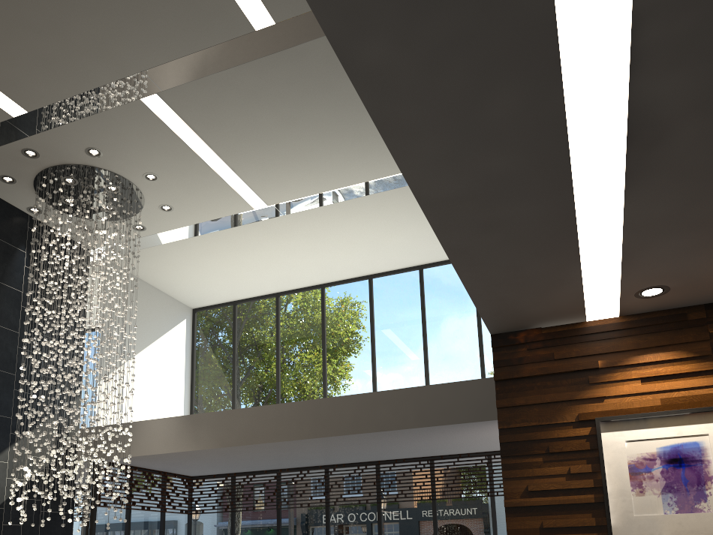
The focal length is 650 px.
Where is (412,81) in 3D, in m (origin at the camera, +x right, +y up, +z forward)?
(0.17, 0.57, 2.22)

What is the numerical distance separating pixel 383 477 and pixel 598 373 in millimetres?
6080

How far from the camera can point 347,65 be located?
2.14 metres

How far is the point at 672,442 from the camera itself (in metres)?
3.74

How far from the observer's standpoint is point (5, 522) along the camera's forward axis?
7.26 meters

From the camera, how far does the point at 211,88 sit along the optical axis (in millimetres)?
6986

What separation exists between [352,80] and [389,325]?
28.0 ft

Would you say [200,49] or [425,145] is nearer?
[425,145]

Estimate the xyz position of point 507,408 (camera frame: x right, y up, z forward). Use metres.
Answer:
(1.00, -0.92, 4.19)

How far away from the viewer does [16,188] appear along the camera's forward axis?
8414mm

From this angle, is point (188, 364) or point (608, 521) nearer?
point (608, 521)

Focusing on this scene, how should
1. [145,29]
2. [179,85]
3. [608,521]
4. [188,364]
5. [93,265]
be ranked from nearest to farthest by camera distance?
1. [608,521]
2. [145,29]
3. [179,85]
4. [93,265]
5. [188,364]

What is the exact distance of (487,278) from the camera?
3.59 meters

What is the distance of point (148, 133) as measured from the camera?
24.8 ft

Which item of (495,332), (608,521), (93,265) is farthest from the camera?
(93,265)

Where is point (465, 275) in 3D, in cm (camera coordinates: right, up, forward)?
(58, -5, 354)

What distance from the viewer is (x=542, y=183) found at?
9.08 ft

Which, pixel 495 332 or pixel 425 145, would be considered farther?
pixel 495 332

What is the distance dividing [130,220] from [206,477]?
466 cm

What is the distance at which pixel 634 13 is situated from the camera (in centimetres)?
201

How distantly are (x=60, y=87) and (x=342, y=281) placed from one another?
5.43 meters

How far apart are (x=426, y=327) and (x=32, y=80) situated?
6.16m

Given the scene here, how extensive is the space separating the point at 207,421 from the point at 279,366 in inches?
107
